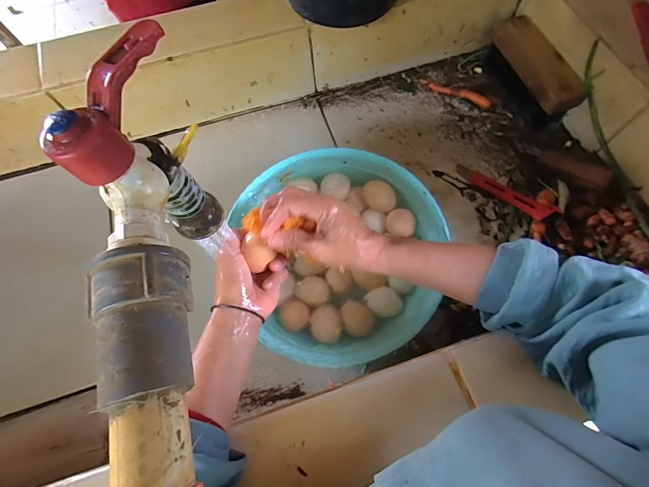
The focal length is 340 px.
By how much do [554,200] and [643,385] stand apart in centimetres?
36.8

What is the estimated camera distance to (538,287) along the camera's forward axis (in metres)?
0.280

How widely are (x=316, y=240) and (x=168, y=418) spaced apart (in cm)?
21.5

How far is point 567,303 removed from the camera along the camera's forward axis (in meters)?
0.272

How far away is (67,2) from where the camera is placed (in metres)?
1.976

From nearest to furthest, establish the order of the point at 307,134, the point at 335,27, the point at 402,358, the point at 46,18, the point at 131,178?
the point at 131,178, the point at 402,358, the point at 335,27, the point at 307,134, the point at 46,18

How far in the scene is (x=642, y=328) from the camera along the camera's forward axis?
0.728 feet

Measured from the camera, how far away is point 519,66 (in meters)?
0.552

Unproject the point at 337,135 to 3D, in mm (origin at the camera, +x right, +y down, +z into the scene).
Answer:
(25, -194, 599)

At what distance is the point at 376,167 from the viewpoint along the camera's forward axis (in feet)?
1.505

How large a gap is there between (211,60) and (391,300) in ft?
1.487

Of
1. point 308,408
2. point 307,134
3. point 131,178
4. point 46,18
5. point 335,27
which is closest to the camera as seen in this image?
point 131,178

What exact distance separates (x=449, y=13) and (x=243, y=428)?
0.680 metres

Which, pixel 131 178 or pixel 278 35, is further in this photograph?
pixel 278 35

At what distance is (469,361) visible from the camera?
1.051 ft

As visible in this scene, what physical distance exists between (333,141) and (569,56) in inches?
15.87

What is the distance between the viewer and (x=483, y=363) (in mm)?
318

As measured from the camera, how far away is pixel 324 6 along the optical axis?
47.3 cm

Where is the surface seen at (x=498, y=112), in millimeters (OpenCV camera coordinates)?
(315, -237, 587)

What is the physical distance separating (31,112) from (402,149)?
22.55 inches

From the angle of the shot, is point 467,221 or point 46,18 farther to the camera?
point 46,18

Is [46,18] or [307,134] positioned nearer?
[307,134]

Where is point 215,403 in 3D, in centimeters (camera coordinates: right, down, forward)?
(-9.0, 13.3, 28.6)
